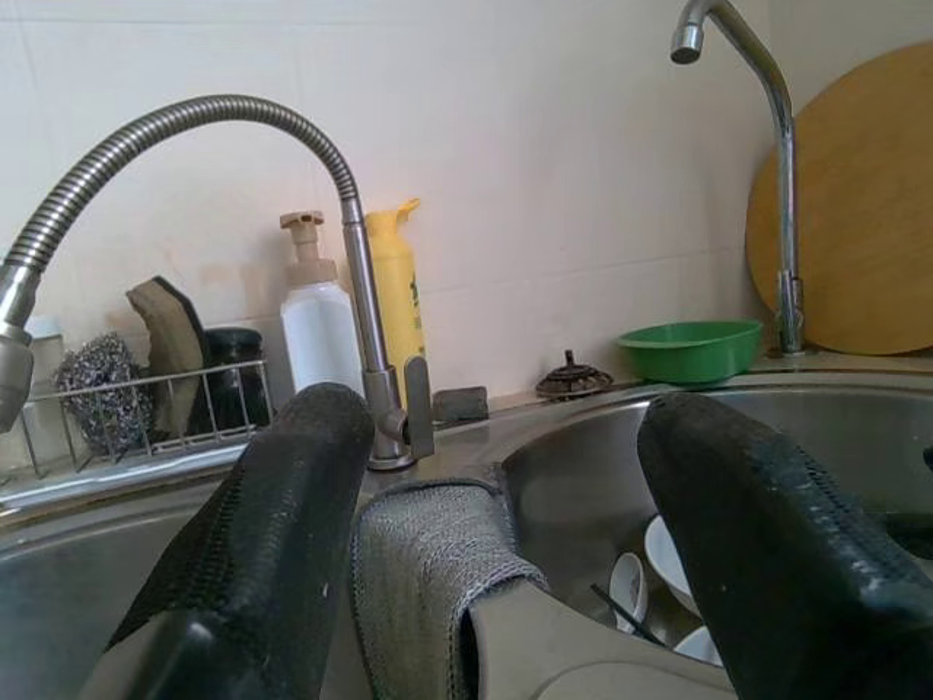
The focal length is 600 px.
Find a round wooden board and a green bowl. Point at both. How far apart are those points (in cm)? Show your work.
Round wooden board: pixel (866, 130), depth ≈ 58.5 cm
Green bowl: pixel (701, 350), depth ≈ 53.8 cm
Difference across the image ≈ 28.3 cm
Depth difference = 58.5 - 53.8 = 4.7 cm
Distance = √(difference across the image² + depth difference²) = √(28.3² + 4.7²) = 28.7 cm
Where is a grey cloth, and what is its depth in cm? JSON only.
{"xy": [432, 543], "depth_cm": 31.3}
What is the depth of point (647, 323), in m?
0.668
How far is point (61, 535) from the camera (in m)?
0.387
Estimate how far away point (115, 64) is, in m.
0.455
